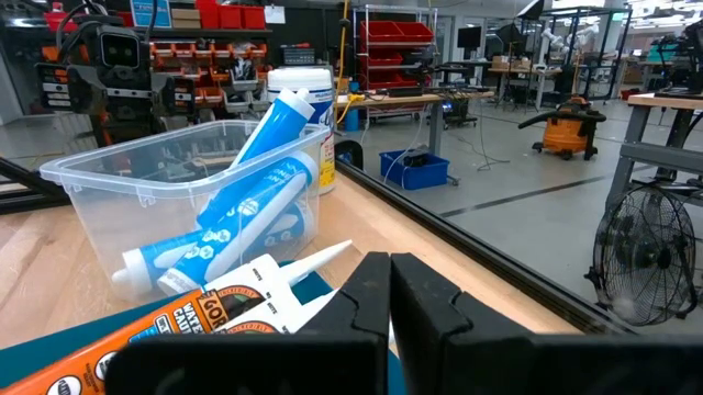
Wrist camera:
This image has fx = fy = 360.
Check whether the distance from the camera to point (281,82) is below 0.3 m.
no
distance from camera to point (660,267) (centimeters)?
129.2
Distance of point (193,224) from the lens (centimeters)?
29.4
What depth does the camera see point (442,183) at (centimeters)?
291.9
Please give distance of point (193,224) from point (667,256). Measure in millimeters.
1627
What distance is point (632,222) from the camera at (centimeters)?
139.6
